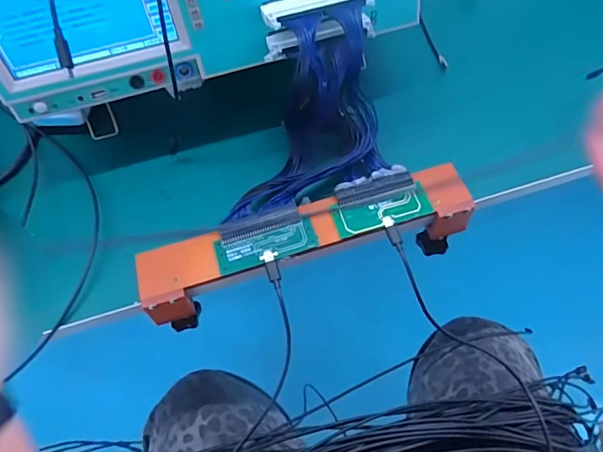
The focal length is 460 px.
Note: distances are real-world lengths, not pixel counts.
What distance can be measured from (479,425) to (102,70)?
521mm

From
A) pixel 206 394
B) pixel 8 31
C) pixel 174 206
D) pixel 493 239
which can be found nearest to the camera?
pixel 8 31

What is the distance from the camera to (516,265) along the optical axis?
32.04 inches

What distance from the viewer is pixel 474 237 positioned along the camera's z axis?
0.88 metres

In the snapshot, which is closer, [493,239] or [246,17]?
[246,17]

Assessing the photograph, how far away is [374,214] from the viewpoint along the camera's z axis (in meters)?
0.47

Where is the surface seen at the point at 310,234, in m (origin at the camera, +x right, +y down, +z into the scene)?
(0.009, 0.008, 0.461)

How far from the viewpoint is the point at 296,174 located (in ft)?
1.60

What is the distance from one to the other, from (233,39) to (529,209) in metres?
0.58

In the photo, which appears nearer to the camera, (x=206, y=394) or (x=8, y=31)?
(x=8, y=31)

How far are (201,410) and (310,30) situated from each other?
1.542 ft

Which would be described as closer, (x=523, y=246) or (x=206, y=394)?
(x=206, y=394)

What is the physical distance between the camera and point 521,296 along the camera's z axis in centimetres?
81.2

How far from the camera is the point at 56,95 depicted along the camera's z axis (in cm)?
44.5

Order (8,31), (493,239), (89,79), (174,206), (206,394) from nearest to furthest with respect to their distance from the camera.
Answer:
(8,31), (89,79), (174,206), (206,394), (493,239)

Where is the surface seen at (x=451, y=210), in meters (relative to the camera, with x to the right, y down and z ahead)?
(0.152, -0.016, 0.467)

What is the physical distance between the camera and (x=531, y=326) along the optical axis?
79.9cm

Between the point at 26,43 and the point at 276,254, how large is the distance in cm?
29.5

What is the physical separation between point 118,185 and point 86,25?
16.1cm

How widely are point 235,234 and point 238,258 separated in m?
0.02

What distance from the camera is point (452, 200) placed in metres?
0.47

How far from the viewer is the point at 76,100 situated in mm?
455

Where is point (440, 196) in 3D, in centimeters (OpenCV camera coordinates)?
(14.3, -3.0, 47.5)
